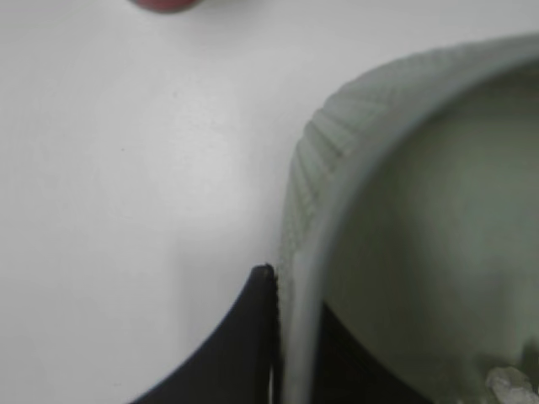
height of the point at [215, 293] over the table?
Around 0.0 centimeters
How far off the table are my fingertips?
Around 8.8 centimeters
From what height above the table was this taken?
Around 20.7 centimeters
